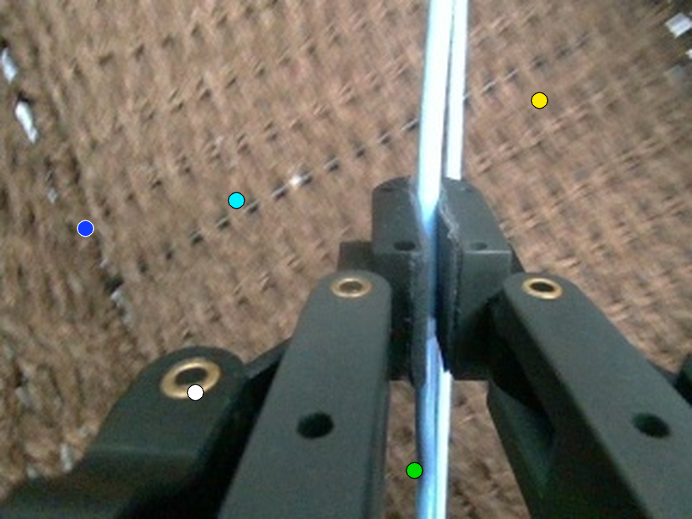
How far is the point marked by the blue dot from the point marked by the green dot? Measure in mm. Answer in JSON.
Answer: {"result_mm": 143}
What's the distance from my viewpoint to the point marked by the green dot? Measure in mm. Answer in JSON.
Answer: {"result_mm": 162}
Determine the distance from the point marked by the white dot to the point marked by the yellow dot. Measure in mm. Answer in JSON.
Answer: {"result_mm": 175}
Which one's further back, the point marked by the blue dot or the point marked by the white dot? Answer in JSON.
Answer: {"result": "point marked by the blue dot"}
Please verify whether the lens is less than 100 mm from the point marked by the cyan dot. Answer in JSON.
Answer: {"result": false}
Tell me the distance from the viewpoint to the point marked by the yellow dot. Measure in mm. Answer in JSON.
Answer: {"result_mm": 183}
